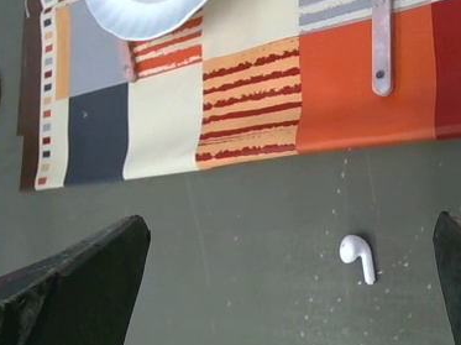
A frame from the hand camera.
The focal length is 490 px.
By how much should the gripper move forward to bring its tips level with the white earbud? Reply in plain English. 6.7 cm forward.
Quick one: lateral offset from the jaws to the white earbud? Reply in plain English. It comes to 3.5 cm right.
